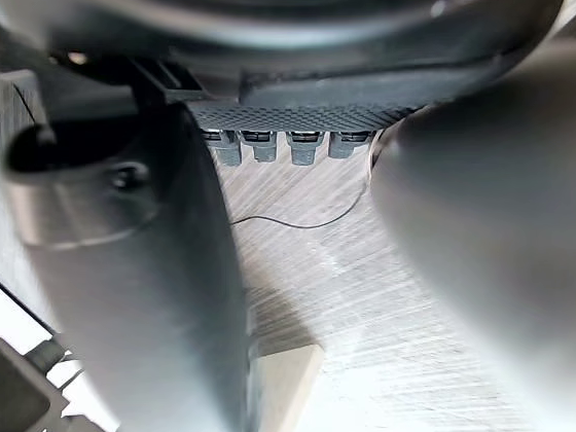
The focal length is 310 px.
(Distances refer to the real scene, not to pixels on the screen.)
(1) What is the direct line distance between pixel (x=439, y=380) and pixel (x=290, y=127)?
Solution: 1277 mm
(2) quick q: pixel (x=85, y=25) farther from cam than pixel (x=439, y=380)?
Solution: no
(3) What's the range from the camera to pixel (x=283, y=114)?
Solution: 78 mm
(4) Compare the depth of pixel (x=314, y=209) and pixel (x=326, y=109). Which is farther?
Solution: pixel (x=314, y=209)
